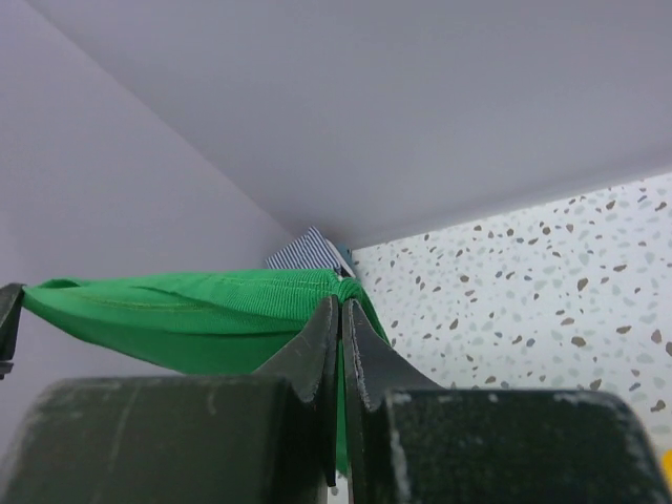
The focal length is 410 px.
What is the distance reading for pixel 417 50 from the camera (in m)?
0.658

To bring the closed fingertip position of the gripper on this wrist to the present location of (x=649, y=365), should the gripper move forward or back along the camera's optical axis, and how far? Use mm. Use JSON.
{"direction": "forward", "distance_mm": 399}

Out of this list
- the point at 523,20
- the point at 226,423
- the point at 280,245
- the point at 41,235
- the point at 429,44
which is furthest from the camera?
the point at 280,245

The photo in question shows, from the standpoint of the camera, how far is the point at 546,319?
675mm

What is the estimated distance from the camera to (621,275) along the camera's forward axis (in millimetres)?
640

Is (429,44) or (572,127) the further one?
(572,127)

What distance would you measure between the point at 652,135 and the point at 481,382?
495 mm

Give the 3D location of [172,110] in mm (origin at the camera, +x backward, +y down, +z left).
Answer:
(-917, -330, 384)

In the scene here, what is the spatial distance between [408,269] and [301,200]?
33.0 centimetres

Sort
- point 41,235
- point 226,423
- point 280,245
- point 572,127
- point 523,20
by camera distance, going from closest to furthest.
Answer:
point 226,423 < point 523,20 < point 572,127 < point 41,235 < point 280,245

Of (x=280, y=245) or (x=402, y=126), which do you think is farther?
(x=280, y=245)

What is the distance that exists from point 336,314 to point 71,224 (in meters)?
0.845

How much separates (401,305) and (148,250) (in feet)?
1.845

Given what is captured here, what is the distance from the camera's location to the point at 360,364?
8.5 centimetres

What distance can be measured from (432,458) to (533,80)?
0.745 meters

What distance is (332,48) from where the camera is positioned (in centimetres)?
69.2

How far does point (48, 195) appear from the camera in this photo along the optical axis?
0.762 meters

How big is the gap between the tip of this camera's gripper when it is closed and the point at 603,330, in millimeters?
609

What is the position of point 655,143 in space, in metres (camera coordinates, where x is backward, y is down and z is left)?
(-0.680, -0.192, -0.519)

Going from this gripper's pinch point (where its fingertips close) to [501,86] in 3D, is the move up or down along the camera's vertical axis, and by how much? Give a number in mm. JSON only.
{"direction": "up", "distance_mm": 298}

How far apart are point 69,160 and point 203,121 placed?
10.91 inches

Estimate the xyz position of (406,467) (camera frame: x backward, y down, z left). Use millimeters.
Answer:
(-30, 15, -5)

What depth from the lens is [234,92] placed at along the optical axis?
828 millimetres

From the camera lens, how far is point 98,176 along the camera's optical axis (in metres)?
0.835

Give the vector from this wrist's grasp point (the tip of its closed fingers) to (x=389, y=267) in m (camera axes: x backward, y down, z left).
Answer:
(-0.850, 0.003, -0.109)

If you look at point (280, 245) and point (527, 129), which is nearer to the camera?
point (527, 129)

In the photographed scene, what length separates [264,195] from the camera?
1087mm
